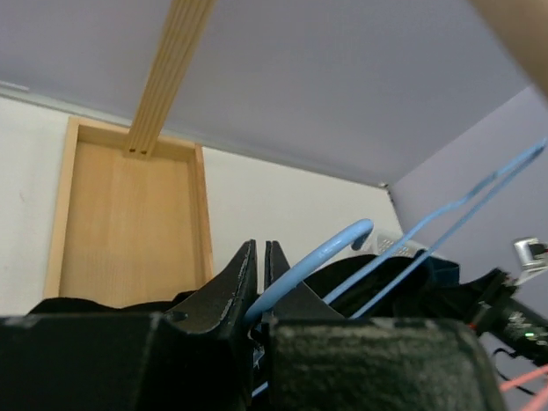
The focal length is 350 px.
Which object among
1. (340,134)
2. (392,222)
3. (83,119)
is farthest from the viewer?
(392,222)

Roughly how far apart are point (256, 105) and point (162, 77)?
0.260 meters

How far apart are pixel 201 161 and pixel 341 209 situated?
40.8cm

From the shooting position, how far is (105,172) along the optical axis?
609 mm

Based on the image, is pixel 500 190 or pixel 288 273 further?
pixel 500 190

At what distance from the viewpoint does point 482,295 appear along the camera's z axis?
43.8cm

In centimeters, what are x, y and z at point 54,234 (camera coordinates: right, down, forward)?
(-30.2, 4.0, 47.3)

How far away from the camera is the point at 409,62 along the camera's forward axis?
0.705 meters

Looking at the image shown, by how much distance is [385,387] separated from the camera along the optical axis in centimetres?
3.0

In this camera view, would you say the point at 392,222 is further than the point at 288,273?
Yes

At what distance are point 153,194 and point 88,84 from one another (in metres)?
0.235

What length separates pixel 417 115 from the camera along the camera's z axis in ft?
2.787

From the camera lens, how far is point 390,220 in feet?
3.313

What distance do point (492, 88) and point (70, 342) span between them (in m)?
0.983

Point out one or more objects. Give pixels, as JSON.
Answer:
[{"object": "blue hanger", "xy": [303, 271]}]

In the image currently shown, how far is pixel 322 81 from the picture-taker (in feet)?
2.329

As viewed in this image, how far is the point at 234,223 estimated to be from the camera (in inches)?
27.78

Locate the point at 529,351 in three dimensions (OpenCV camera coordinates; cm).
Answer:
(30.8, 17.5, 40.8)
